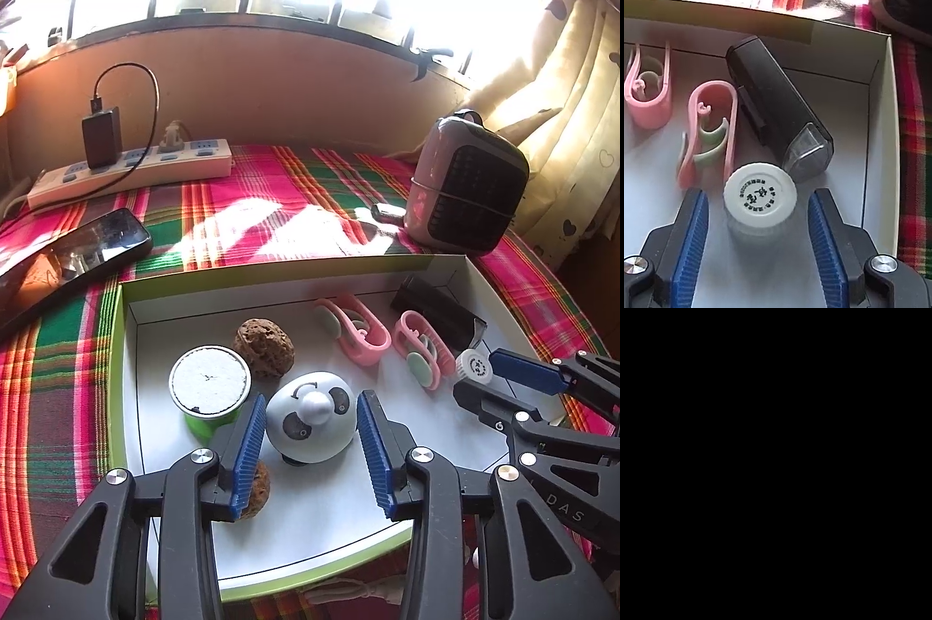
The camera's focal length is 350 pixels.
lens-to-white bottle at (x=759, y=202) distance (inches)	4.9
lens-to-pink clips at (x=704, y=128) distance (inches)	5.8
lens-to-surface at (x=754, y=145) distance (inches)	6.0
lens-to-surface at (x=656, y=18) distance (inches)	6.5
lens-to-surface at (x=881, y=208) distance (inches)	4.8
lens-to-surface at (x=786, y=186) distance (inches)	5.0
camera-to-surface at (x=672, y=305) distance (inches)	2.8
